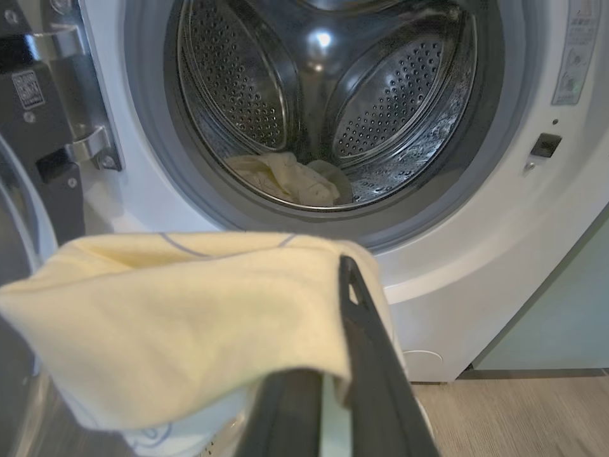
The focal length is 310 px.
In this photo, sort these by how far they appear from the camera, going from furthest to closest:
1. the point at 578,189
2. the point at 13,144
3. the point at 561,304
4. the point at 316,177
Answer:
the point at 316,177 → the point at 561,304 → the point at 578,189 → the point at 13,144

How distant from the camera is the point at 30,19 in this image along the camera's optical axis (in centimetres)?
19.4

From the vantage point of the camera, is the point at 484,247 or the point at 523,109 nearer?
the point at 523,109

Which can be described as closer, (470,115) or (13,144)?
(13,144)

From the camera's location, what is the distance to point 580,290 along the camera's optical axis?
382mm

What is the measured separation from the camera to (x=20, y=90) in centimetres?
19.8

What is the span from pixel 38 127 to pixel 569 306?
619mm

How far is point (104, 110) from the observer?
269mm

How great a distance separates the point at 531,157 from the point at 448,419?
1.599 ft

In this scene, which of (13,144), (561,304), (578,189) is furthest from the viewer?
(561,304)

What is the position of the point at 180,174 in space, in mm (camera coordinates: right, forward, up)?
(-117, 308, 52)

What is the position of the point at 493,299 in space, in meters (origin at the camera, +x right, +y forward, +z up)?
(0.253, 0.393, -0.096)

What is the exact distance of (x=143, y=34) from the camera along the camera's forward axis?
23.2cm

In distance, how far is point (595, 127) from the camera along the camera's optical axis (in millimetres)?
246

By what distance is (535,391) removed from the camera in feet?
1.920

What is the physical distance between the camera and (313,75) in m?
0.601

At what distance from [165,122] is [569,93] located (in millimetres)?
352

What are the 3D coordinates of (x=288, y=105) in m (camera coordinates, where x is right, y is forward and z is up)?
(-0.032, 0.626, 0.249)

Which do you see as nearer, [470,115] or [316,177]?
[470,115]

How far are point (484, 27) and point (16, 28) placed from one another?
33.3cm

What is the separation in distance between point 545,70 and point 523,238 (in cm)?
17.7

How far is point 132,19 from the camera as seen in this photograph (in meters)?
0.226

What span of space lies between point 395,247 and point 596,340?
0.440 m
